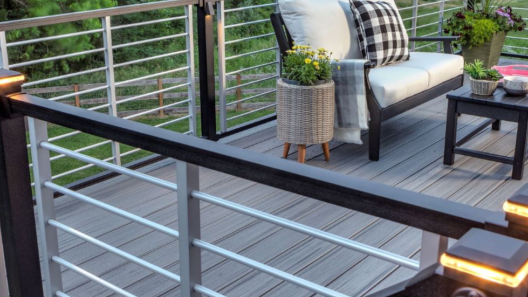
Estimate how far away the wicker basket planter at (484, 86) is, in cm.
343.0
